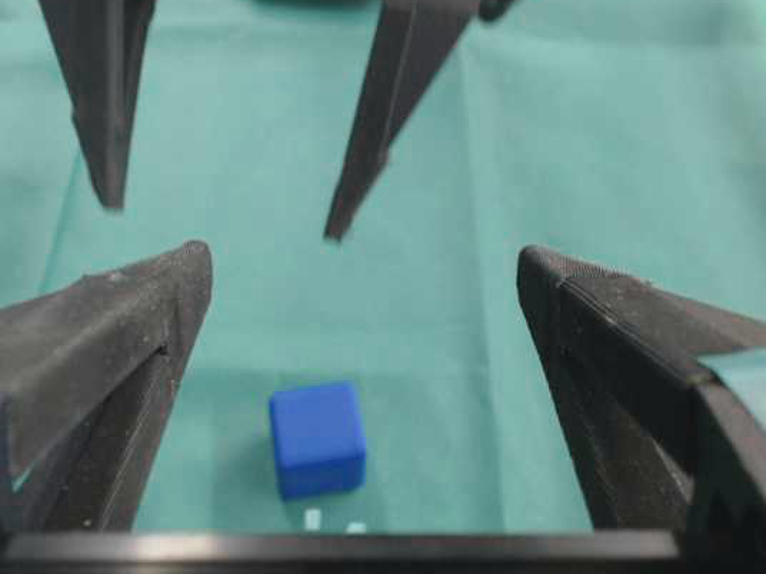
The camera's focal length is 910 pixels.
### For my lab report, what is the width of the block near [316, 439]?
Measured across, the block near [316, 439] comes to 39 millimetres.

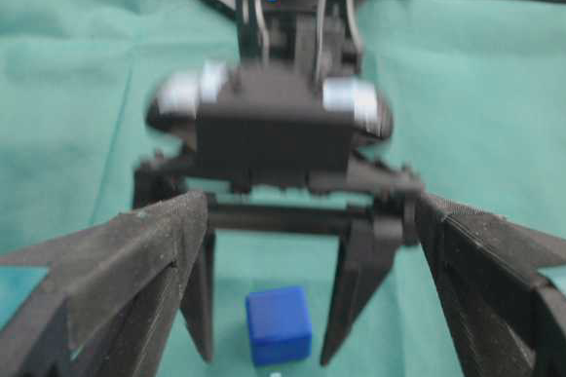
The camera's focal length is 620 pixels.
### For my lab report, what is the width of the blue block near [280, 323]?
Measured across, the blue block near [280, 323] comes to 38 millimetres.

